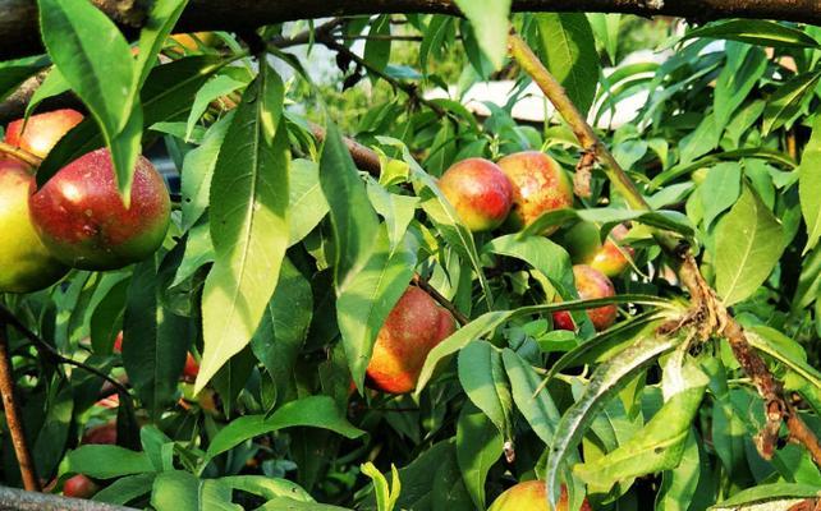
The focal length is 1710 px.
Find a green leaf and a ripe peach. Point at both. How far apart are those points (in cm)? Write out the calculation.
Green leaf: at (246, 222), depth ~ 64.3 cm
Ripe peach: at (101, 213), depth ~ 77.4 cm
Offset in the image plane ~ 7.8 cm
Depth offset = 77.4 - 64.3 = 13.1 cm
Total distance = sqrt(offset in the image plane**2 + depth offset**2) = sqrt(7.8**2 + 13.1**2) = 15.2 cm
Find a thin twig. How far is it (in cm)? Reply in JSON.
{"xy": [440, 299], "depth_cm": 90.6}
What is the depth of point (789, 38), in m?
0.776
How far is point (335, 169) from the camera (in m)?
0.602
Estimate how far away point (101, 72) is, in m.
0.567
